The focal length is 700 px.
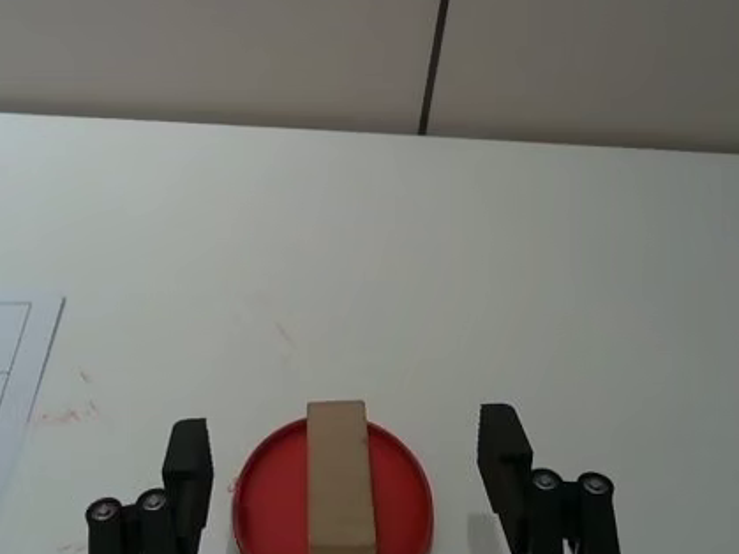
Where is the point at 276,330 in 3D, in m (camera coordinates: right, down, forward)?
(-0.041, 0.023, 0.302)

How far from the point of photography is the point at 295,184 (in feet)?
1.17

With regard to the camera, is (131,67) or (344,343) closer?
(344,343)

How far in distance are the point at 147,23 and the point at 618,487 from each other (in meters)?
0.31

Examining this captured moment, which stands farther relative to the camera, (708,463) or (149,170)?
(149,170)

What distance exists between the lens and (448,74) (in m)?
0.39

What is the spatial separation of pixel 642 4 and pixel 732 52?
0.06 metres

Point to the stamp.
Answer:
(337, 487)

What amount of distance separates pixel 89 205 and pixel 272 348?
121 millimetres

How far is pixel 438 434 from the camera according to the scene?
0.918 ft

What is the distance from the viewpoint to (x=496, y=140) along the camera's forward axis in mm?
413

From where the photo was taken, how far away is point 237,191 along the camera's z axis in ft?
1.15

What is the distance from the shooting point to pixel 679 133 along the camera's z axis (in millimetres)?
418

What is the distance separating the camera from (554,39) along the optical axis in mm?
375

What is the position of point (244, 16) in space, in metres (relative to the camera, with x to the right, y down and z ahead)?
(-0.066, -0.137, 0.356)

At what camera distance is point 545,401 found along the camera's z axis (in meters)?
0.29

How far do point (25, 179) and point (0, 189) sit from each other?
0.01m

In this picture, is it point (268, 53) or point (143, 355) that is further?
point (268, 53)
